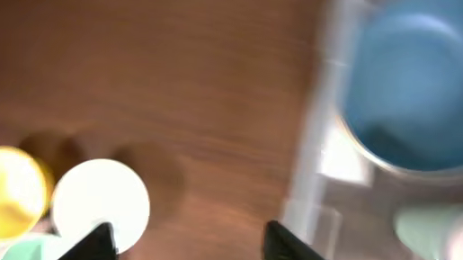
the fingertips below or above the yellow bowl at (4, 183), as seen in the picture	below
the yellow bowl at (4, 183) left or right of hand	left
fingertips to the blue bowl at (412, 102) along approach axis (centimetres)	27.1
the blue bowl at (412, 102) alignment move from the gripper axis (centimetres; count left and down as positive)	(-27.4, 5.0)
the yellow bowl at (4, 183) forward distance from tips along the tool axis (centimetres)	27.2
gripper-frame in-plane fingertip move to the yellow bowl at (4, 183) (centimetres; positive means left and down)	(27.0, 17.6)
